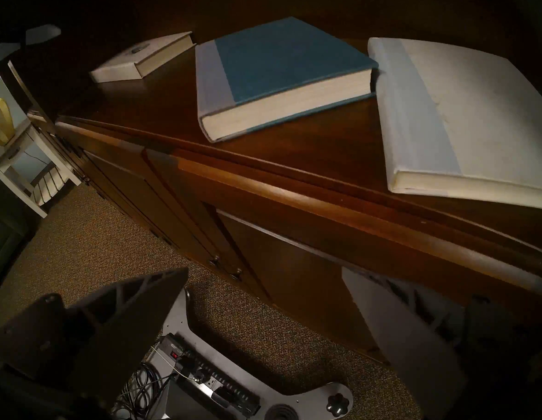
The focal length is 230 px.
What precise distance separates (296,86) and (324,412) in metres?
0.769

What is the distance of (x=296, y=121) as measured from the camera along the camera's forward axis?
0.643 feet

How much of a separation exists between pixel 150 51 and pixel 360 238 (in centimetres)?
49.4

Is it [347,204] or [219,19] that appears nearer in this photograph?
[347,204]

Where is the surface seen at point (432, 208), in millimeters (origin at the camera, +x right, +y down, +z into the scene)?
(95, -1, 124)

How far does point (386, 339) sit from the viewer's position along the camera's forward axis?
0.226ft

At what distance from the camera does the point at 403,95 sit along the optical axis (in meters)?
0.160

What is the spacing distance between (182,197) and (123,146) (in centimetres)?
10.0

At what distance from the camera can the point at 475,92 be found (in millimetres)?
150

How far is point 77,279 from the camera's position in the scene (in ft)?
3.432

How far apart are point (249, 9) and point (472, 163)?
41.6cm

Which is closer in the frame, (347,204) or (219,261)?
(347,204)

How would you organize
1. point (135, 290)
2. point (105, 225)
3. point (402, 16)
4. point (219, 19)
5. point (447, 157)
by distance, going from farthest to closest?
1. point (105, 225)
2. point (219, 19)
3. point (402, 16)
4. point (447, 157)
5. point (135, 290)

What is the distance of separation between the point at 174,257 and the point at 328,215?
102.5cm

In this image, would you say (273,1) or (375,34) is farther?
(273,1)

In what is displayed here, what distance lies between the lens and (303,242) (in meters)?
0.205

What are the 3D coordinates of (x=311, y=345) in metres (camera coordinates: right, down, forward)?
(0.140, 0.466, 0.736)

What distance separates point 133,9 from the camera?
0.426 metres

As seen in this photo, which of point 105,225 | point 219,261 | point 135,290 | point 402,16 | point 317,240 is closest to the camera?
point 135,290

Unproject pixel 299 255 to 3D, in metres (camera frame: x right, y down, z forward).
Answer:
(0.030, 0.048, 0.236)

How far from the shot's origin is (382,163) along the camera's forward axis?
150 mm

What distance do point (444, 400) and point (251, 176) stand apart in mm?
168

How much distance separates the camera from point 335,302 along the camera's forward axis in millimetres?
316
